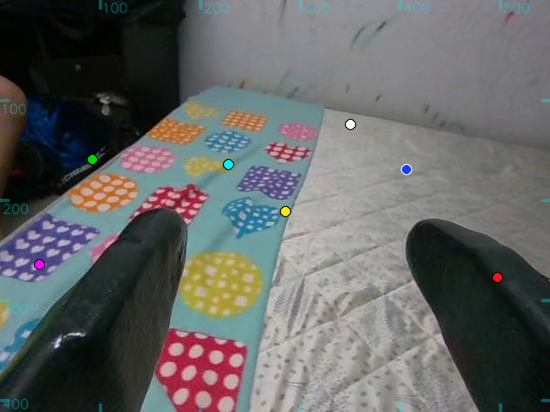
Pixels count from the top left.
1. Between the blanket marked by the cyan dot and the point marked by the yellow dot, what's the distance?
22.9 centimeters
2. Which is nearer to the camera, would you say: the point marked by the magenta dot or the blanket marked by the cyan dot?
the point marked by the magenta dot
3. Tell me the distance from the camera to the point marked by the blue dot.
102.4 centimeters
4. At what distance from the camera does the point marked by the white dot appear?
127.2 centimeters
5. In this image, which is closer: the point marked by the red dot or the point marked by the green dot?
the point marked by the red dot
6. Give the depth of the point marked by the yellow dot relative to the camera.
78.0 centimeters
